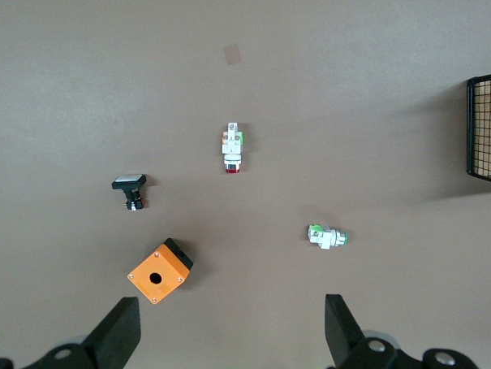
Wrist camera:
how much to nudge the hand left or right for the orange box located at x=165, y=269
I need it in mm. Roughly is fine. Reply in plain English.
The left-right offset of the orange box with respect to the end effector is 141 mm left.

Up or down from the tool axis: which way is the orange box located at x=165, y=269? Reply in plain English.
In gripper coordinates, the vertical direction toward the orange box located at x=165, y=269 is down.

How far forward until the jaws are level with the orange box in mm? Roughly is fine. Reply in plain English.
To be level with the orange box, the gripper must still advance 364 mm.

